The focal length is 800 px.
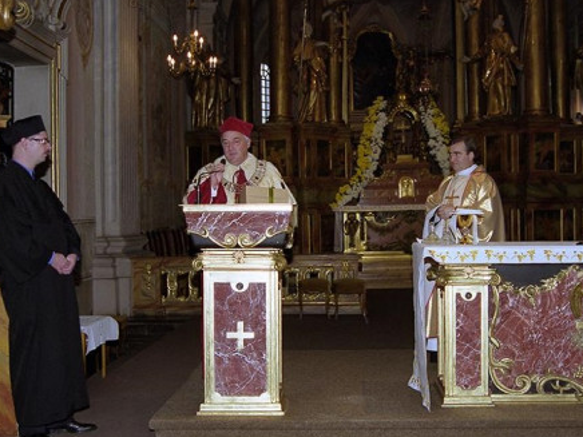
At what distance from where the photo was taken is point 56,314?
5142mm

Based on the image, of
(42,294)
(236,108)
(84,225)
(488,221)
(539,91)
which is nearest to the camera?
(42,294)

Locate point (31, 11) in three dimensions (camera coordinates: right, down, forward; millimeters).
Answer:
(-2591, -2066, 8007)

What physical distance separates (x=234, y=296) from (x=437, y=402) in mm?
1544

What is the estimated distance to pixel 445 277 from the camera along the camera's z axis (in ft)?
17.4

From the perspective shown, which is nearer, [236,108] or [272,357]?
[272,357]

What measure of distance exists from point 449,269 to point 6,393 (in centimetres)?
297

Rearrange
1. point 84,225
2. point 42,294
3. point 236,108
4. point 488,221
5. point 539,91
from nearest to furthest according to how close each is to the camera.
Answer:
point 42,294
point 488,221
point 84,225
point 539,91
point 236,108

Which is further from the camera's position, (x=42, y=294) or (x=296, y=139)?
(x=296, y=139)

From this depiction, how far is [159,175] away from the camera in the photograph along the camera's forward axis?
14004 mm

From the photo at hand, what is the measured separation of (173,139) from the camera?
50.3 feet

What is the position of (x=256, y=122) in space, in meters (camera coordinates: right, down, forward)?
(-0.86, -2.34, 19.47)

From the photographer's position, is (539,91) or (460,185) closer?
(460,185)

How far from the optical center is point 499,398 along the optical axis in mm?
5328

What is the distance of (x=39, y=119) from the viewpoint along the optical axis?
5.28 metres

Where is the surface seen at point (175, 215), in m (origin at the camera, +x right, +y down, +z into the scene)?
(-2.18, -0.05, 15.21)

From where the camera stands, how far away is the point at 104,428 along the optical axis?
5.45 metres

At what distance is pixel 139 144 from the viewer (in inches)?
492

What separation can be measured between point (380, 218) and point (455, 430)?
34.9ft

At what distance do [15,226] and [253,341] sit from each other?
1637 millimetres

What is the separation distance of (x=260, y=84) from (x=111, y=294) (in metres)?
13.5

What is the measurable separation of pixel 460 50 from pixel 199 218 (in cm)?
1398

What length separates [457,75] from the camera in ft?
58.6
